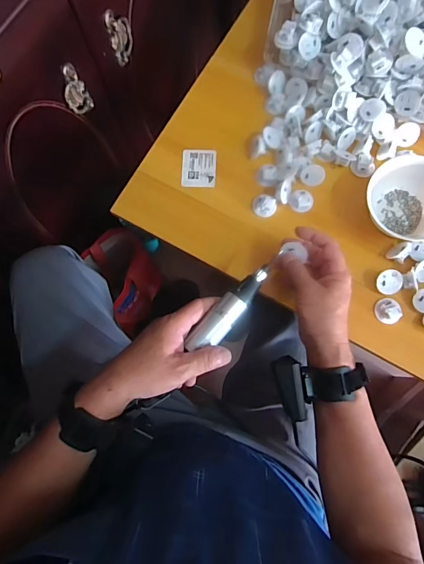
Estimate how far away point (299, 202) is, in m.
0.547
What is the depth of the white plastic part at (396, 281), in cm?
51.8
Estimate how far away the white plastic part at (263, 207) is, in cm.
55.5
